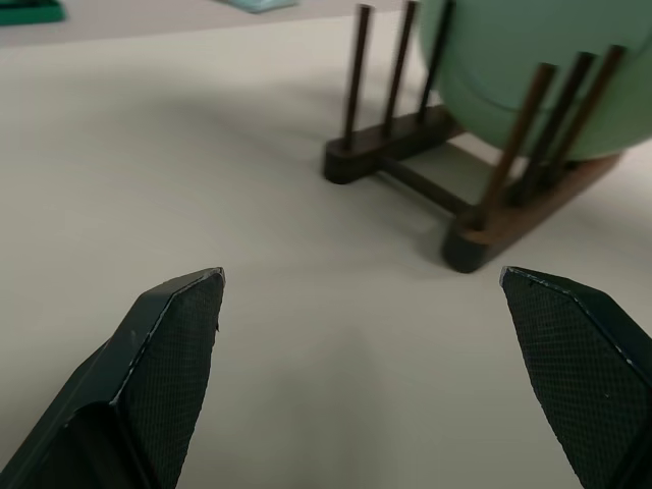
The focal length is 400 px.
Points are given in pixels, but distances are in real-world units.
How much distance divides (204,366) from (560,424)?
2.92 inches

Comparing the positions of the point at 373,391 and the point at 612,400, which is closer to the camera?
the point at 612,400

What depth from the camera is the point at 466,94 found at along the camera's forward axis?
26.3cm

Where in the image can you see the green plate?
[530, 61]

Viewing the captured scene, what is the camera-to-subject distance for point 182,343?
0.249ft

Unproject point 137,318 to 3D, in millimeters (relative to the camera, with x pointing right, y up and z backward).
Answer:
(-32, -12, -69)

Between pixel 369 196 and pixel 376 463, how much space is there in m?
0.16

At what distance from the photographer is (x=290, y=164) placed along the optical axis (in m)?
0.26

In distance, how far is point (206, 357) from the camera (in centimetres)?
9.0

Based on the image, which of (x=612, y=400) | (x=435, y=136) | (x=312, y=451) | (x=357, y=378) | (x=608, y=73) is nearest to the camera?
(x=612, y=400)

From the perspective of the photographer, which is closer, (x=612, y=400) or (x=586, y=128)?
(x=612, y=400)

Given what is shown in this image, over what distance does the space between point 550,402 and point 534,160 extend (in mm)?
156

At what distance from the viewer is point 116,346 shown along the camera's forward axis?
0.208 feet

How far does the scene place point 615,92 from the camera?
0.20 m

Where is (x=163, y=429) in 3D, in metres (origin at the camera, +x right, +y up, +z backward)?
(-0.027, -0.031, -0.067)

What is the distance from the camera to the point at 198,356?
0.08 meters

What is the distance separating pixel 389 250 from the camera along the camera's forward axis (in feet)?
0.68

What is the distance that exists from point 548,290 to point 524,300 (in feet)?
0.04
